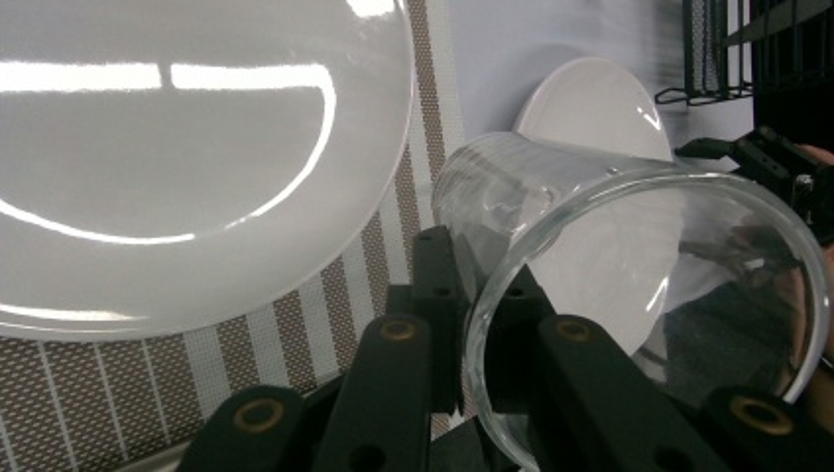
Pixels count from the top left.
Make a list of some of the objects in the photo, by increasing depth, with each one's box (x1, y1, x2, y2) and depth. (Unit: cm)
striped placemat: [0, 0, 462, 472]; 14.2 cm
white plate: [0, 0, 413, 340]; 14.9 cm

